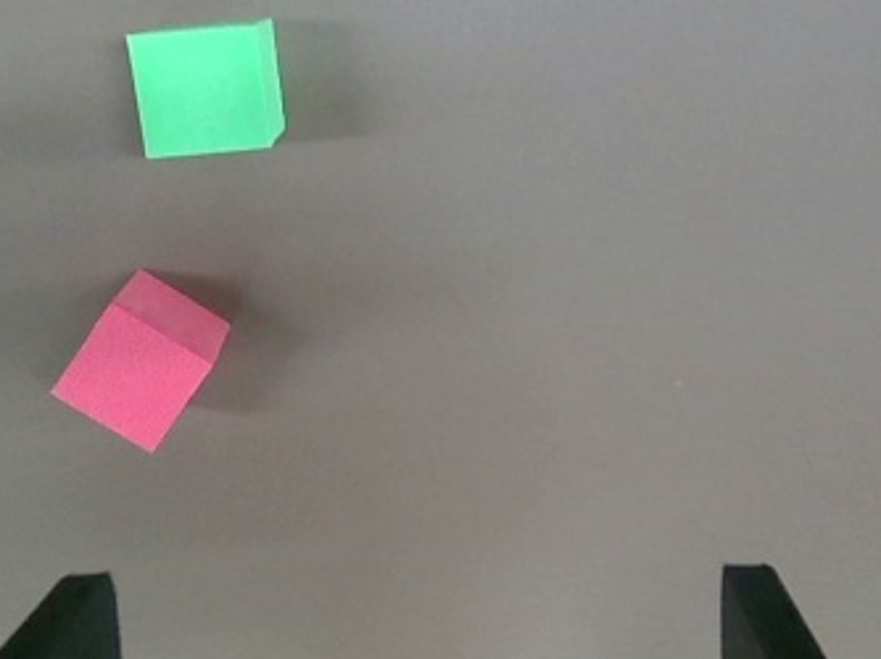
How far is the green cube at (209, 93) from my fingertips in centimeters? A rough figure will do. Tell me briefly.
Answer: Estimated at 37 centimetres.
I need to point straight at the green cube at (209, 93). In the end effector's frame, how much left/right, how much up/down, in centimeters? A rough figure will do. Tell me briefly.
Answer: Move 12 centimetres left and 8 centimetres up.
